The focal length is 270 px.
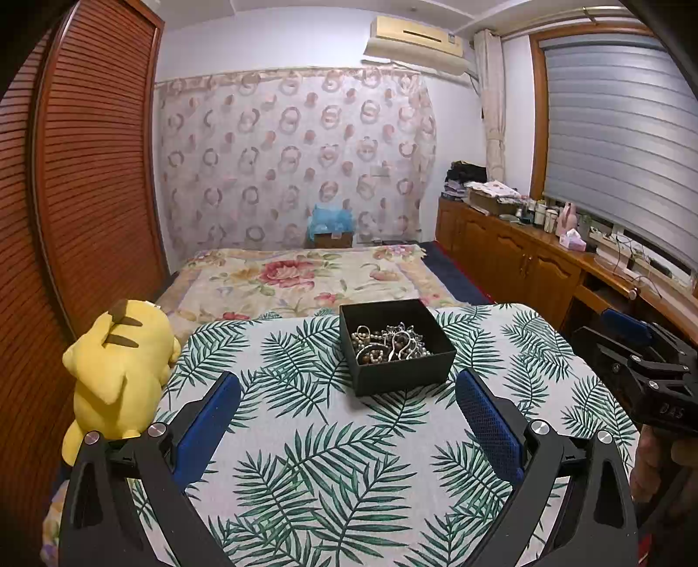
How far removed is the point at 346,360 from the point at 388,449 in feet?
0.49

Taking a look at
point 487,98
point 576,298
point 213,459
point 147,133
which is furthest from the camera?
point 487,98

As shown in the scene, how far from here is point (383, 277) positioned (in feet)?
4.18

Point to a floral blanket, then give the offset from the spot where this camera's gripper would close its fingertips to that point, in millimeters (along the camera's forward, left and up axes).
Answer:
[296, 275], offset (1119, 245, 135)

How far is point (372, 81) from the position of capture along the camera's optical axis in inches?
64.84

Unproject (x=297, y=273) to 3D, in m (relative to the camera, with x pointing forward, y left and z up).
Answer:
(1.278, 0.249, 0.115)

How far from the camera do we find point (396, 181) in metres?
2.08

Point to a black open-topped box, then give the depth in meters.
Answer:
(402, 374), 0.309 meters

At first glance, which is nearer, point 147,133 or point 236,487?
point 236,487

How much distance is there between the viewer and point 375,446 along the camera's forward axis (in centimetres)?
25.7

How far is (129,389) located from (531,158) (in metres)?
2.52

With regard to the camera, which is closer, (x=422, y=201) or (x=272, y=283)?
(x=272, y=283)

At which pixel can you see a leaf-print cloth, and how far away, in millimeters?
[305, 458], 242 millimeters

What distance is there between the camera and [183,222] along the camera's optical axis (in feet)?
6.17

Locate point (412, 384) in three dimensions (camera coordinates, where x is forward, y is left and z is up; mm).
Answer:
(325, -82, -111)

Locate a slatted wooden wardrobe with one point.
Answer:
[87, 174]

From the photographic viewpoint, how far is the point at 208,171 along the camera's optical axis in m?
1.74

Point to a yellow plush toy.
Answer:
(121, 371)

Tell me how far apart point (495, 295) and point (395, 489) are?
173.6 centimetres

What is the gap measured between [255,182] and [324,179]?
55.4 cm

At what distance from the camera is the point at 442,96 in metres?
1.77

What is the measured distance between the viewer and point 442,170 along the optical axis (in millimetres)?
2121
